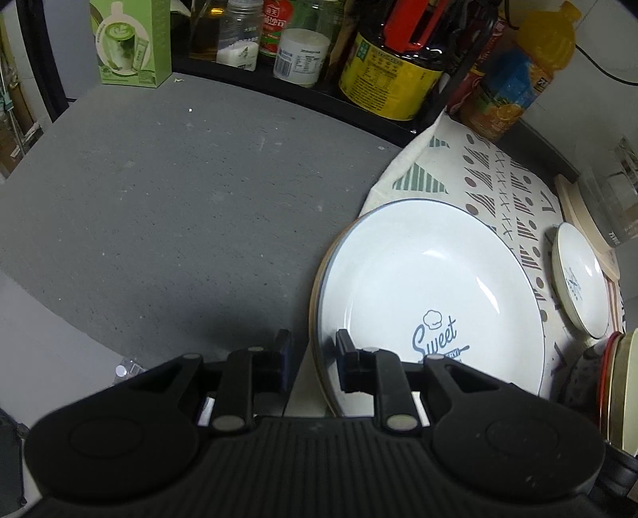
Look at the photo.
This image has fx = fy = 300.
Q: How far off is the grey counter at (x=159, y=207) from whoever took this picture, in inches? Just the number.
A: 8.4
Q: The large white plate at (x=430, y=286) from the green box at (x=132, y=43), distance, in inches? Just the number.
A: 15.0
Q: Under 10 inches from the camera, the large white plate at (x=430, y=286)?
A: Yes.
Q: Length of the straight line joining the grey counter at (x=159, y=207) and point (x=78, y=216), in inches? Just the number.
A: 3.1
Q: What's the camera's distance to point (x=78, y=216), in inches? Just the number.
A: 7.5
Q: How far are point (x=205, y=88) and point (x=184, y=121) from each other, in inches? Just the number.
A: 2.5
